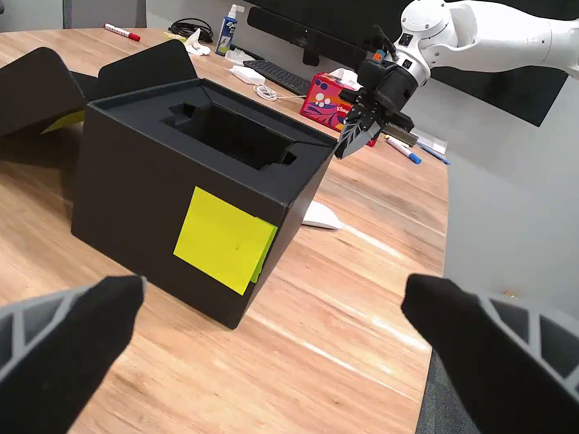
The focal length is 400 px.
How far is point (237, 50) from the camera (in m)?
1.553
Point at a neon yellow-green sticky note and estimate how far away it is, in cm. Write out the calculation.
Pixel: (224, 245)
Edge pixels: (183, 222), (262, 262)
Apparent size = √((262 - 183)² + (262 - 222)²) = 89 px
Physical size ≈ 8.1 cm
Distance = focal length × physical size / apparent size = 400 × 8.1 / 89 = 36.4 cm
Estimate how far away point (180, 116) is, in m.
0.455
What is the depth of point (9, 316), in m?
0.074
